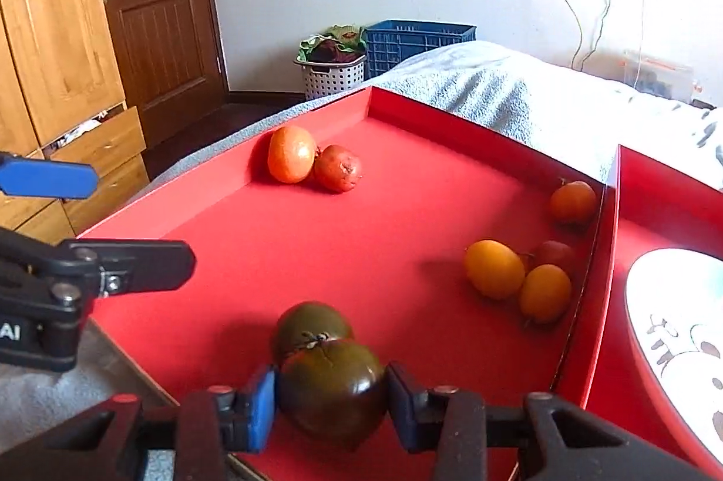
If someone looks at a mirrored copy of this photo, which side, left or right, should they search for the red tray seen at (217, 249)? right
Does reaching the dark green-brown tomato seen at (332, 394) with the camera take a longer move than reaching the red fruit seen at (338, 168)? no
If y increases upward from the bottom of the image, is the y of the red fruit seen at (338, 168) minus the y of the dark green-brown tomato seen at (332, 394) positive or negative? positive
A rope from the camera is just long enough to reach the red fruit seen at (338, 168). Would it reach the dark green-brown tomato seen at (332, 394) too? yes
